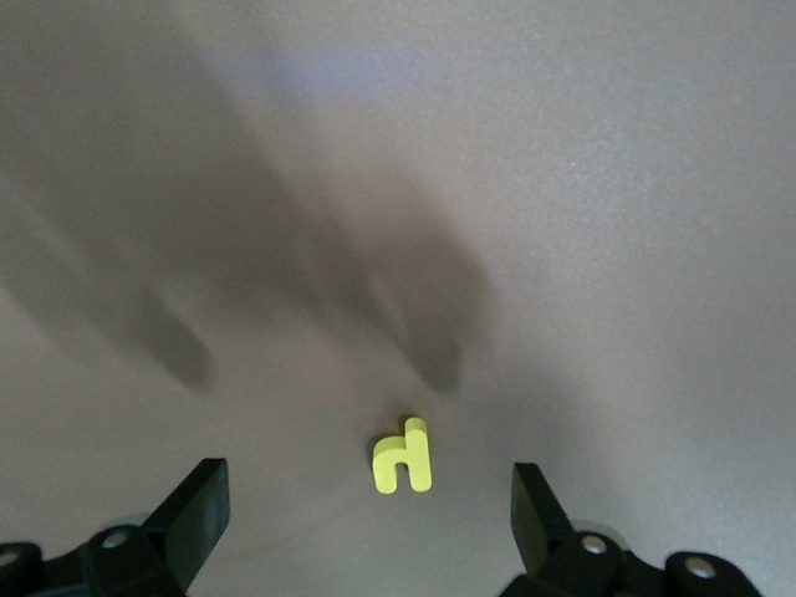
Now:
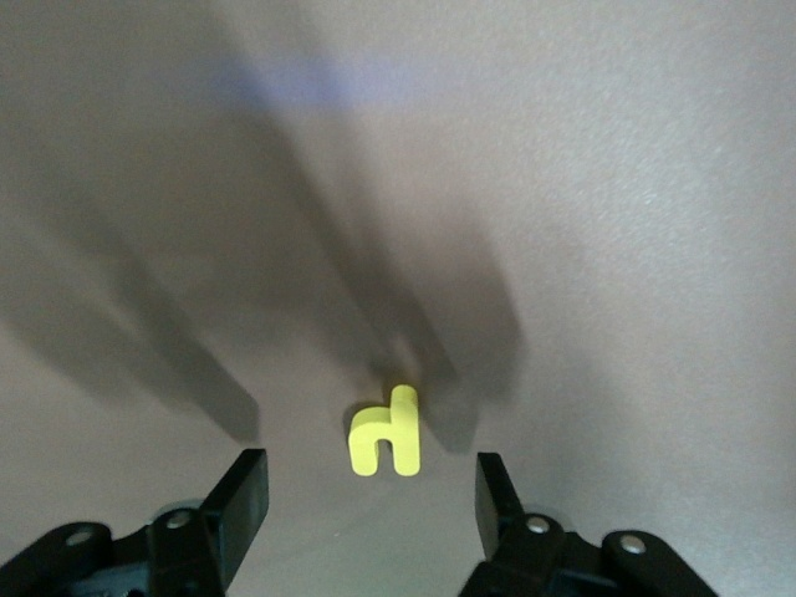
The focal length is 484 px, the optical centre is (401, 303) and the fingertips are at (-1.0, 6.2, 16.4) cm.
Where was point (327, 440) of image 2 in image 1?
[352, 464]
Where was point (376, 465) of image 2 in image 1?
[395, 484]
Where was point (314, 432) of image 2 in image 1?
[339, 456]
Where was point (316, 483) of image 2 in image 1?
[346, 501]
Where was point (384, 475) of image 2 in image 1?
[403, 492]
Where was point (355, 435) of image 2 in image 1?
[377, 461]
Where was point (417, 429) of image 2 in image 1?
[427, 453]
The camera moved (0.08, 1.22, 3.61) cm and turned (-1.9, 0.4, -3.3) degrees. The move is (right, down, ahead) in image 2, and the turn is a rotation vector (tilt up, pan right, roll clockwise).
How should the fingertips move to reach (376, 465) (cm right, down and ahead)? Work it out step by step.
Match in image 1: (395, 484)
Lens distortion: small
Corrected for the turn = (395, 484) rotated by (1.9, -0.4, 3.3) degrees = (382, 465)
Shift in x = 382 − 376 = 6 px, too small to triangulate
Depth by eye ≈ 16.2 cm
Right of the camera = (x − centre x) × depth / focal length = (376 − 401) × 16.2 / 484 = -0.8 cm
Down from the camera = (y − centre y) × depth / focal length = (465 − 303) × 16.2 / 484 = 5.4 cm
Offset = (right, down, depth) − fingertips = (-0.8, 5.4, 16.2) − (-1.0, 6.2, 16.4) = (0.2, -0.8, -0.2) cm
Between the fingers? yes
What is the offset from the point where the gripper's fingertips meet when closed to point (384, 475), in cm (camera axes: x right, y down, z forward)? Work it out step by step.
Match in image 1: (403, 492)
Lens distortion: small
Corrected for the turn = (403, 492) rotated by (1.9, -0.4, 3.3) degrees = (389, 473)
Shift in x = 389 − 384 = 5 px, too small to triangulate
Depth by eye ≈ 17.4 cm
Right of the camera = (x − centre x) × depth / focal length = (384 − 401) × 17.4 / 484 = -0.6 cm
Down from the camera = (y − centre y) × depth / focal length = (475 − 303) × 17.4 / 484 = 6.2 cm
Offset = (right, down, depth) − fingertips = (-0.6, 6.2, 17.4) − (-1.0, 6.2, 16.4) = (0.4, 0.0, 1.0) cm
Between the fingers? maybe
